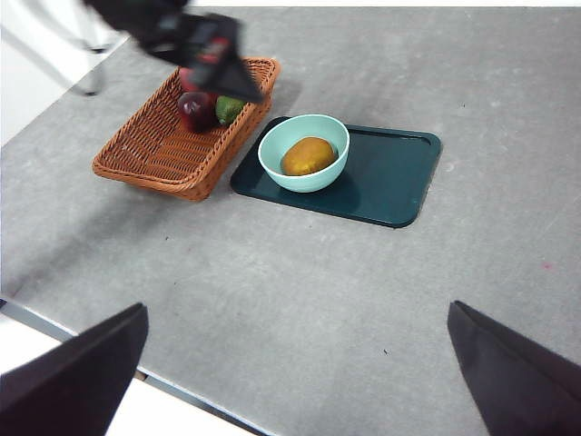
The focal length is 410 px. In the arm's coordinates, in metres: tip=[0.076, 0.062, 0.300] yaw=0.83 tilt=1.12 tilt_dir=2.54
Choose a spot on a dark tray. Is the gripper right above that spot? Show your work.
Dark tray: pixel (390, 176)
Going straight down, the gripper lands: below the image
Gap right in the image ~ 0.051 m
Gap up in the image ~ 0.340 m
Image right, in the arm's axes = (cos(yaw), sin(yaw)) = (cos(0.83), sin(0.83)) = (0.675, 0.738)
Image up, in the arm's axes = (-sin(yaw), cos(yaw)) = (-0.738, 0.675)
Move = gap right * image right + gap up * image up = 0.051 * (0.675, 0.738) + 0.340 * (-0.738, 0.675) = (-0.216, 0.267) m
Goal = tip + move = (0.076, 0.062) + (-0.216, 0.267) = (-0.140, 0.329) m
Length of the move = sqrt((-0.216)**2 + 0.267**2) = 0.343 m
Lined up (within 0.02 m)? 0.343 >= 0.02, so no
